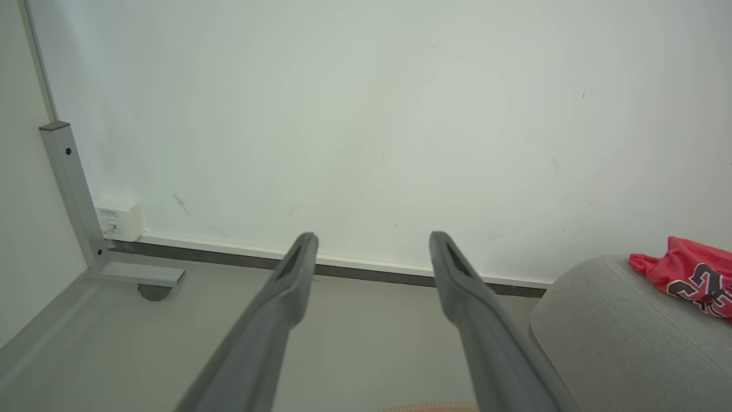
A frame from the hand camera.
distance camera to point x=444, y=352: 67.4 cm
point x=454, y=32 camera depth: 52.9 cm
camera range to point x=474, y=63: 55.8 cm
point x=289, y=149 distance from point x=444, y=352: 60.3 cm
camera-to-point x=495, y=34 distance: 53.4 cm
distance camera to point x=230, y=155: 62.1 cm
